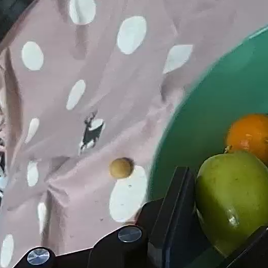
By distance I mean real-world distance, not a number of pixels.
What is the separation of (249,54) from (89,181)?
0.30m

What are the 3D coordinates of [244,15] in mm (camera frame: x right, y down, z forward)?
(136, -151, 360)

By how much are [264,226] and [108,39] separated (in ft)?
1.83

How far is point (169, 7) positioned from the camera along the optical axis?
1.613ft

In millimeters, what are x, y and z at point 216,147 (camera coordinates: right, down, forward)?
(67, 11, 249)

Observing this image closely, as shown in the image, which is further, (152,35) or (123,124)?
(152,35)

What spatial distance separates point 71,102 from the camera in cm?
67.7

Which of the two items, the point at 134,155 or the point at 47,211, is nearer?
the point at 134,155

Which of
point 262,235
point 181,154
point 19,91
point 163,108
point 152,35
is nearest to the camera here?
point 262,235

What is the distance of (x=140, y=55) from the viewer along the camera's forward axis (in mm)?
514

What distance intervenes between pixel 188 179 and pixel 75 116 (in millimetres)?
525

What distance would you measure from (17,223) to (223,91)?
0.52m

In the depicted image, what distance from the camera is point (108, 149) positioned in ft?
1.33

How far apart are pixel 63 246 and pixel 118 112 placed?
220mm

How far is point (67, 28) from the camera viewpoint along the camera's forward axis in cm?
66.2

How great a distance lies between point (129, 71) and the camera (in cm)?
52.7

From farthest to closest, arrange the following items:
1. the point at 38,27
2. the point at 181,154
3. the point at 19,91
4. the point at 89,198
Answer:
the point at 19,91, the point at 38,27, the point at 89,198, the point at 181,154

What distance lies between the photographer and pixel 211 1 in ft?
1.40

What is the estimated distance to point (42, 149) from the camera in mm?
661

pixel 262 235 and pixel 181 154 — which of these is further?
pixel 181 154

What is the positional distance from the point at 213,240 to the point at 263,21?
0.30 meters

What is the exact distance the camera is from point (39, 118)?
788mm

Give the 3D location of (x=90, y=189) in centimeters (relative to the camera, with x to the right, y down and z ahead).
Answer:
(-6.4, 7.8, 44.3)
